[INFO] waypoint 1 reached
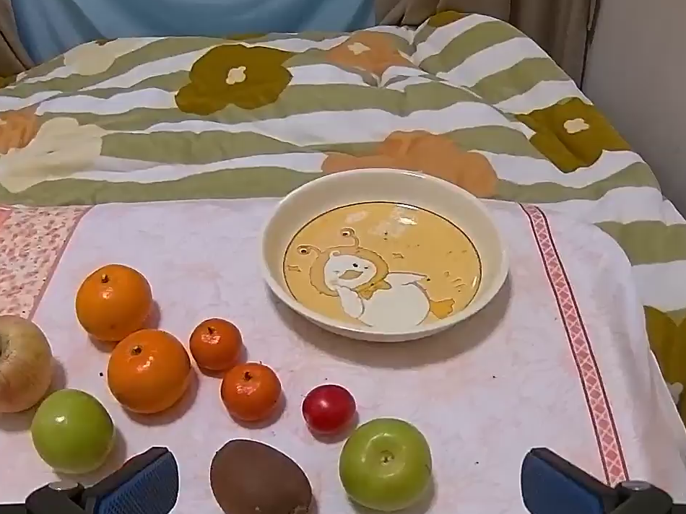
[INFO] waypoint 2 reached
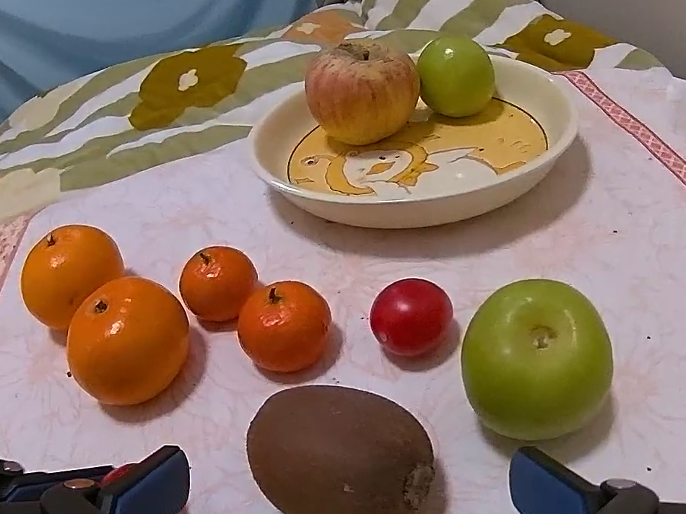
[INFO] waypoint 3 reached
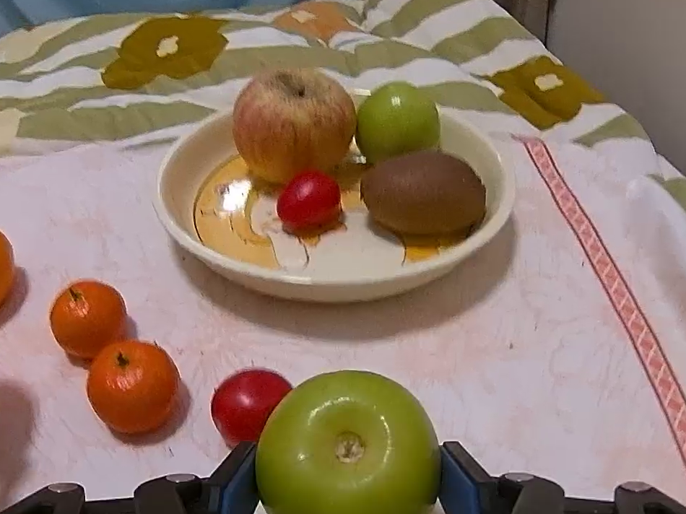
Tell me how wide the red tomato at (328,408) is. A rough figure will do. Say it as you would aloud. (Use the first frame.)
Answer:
Three centimetres.
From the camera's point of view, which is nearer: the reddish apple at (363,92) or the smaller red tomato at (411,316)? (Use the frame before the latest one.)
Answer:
The smaller red tomato.
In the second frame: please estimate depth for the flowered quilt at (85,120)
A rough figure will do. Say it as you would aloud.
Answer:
Ninety-eight centimetres.
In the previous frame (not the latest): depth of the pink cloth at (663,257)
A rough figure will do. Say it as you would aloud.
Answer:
Twenty-three centimetres.
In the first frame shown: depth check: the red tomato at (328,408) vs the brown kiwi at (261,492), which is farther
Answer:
The red tomato.
